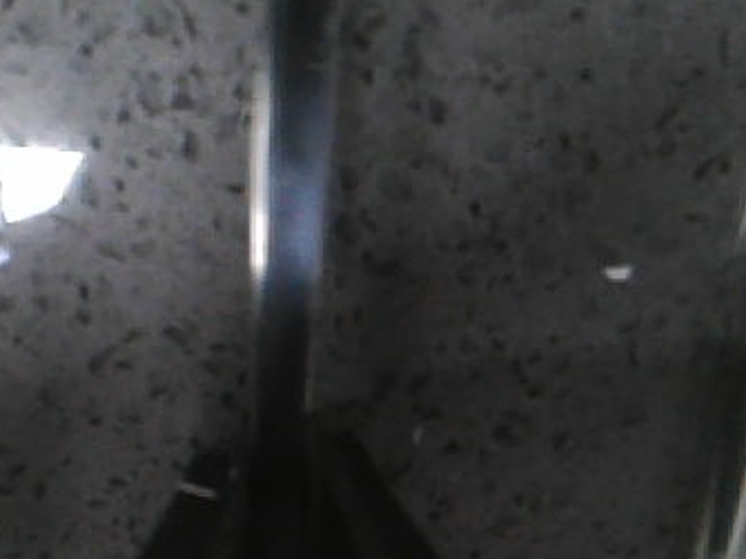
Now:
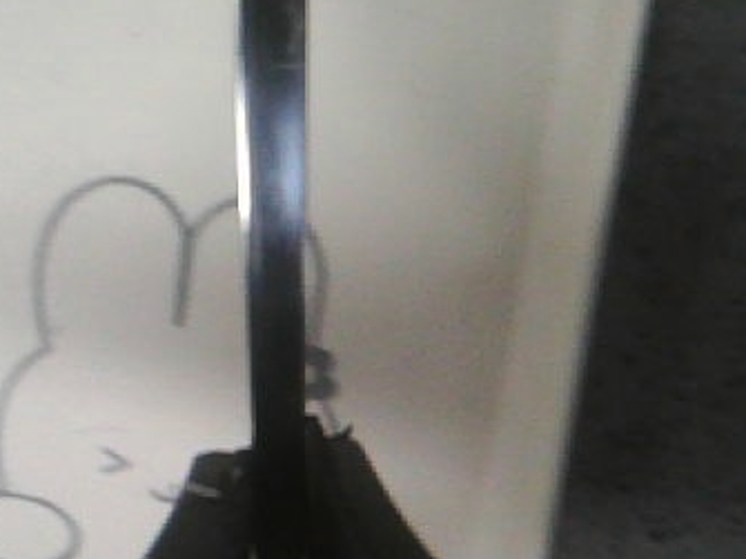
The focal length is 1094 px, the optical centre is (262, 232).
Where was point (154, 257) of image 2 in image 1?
out of view
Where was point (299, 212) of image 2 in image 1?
moved
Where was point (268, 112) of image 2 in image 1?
moved
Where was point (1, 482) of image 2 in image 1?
out of view
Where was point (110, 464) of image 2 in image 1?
out of view
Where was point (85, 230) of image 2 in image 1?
out of view
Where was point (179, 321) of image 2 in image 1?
out of view
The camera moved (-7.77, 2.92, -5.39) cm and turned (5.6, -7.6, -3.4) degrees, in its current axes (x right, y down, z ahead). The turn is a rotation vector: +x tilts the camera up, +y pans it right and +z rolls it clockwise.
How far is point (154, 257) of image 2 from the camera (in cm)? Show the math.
Same point in image 1: out of view, so can't triangulate
Estimated depth ≈ 18.2 cm
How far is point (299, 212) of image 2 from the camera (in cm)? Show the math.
Same point in image 1: it moved, so can't triangulate
Estimated depth ≈ 9.4 cm
